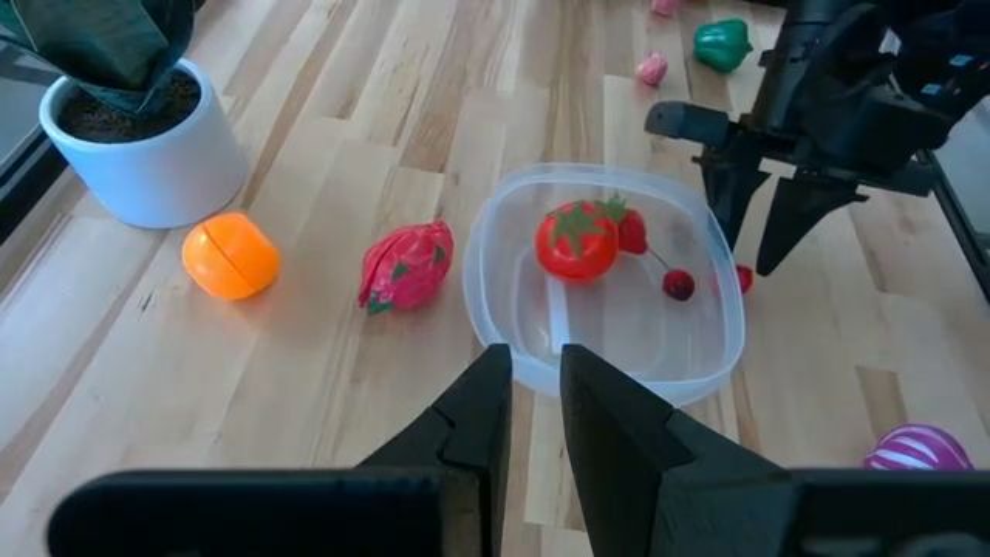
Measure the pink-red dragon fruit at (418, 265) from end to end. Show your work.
Physical span ≈ 5.5 cm
Edge pixels: (362, 276), (451, 259)
Apparent span = sqrt((451 - 362)^2 + (276 - 259)^2) = 91 px
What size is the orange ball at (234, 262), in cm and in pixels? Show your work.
Physical span ≈ 5.0 cm
Edge pixels: (198, 226), (260, 288)
Apparent span = sqrt((260 - 198)^2 + (288 - 226)^2) = 88 px
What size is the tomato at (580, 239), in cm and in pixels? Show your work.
Physical span ≈ 5.4 cm
Edge pixels: (535, 239), (617, 239)
Apparent span = 617 - 535 = 82 px
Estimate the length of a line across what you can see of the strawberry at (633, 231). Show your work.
Physical span ≈ 3.0 cm
Edge pixels: (633, 209), (633, 252)
Apparent span = 252 - 209 = 43 px
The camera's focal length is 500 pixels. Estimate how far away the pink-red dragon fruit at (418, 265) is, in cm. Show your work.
Distance from the camera = focal length * physical span / apparent span = 500 * 5.5 / 91 = 30.2 cm
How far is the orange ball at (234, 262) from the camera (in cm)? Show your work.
Distance from the camera = focal length * physical span / apparent span = 500 * 5.0 / 88 = 28.4 cm
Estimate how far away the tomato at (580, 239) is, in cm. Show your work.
Distance from the camera = focal length * physical span / apparent span = 500 * 5.4 / 82 = 32.9 cm
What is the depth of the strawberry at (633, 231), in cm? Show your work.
Distance from the camera = focal length * physical span / apparent span = 500 * 3.0 / 43 = 34.9 cm
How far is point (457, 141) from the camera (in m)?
0.423
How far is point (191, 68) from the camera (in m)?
0.328
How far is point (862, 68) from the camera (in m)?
0.273
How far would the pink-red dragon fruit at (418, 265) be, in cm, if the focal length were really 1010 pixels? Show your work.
Distance from the camera = focal length * physical span / apparent span = 1010 * 5.5 / 91 = 61.0 cm
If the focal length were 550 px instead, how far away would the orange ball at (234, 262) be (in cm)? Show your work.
Distance from the camera = focal length * physical span / apparent span = 550 * 5.0 / 88 = 31.2 cm
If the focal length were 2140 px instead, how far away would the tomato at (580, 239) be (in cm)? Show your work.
Distance from the camera = focal length * physical span / apparent span = 2140 * 5.4 / 82 = 140.9 cm
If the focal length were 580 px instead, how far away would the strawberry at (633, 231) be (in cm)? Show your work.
Distance from the camera = focal length * physical span / apparent span = 580 * 3.0 / 43 = 40.5 cm
